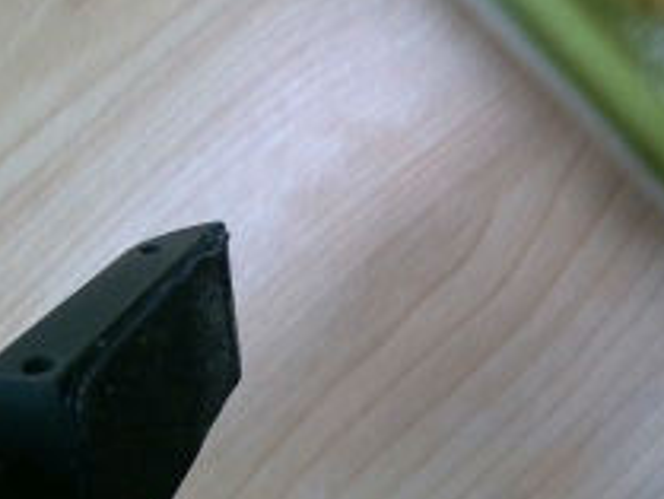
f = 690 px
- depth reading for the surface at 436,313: 15.2cm
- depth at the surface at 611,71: 10.5cm
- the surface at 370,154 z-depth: 15.1cm
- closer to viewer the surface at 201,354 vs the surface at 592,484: the surface at 201,354
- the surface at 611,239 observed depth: 14.2cm
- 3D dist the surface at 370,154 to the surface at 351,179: 0.7cm
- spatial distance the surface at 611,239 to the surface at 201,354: 9.2cm
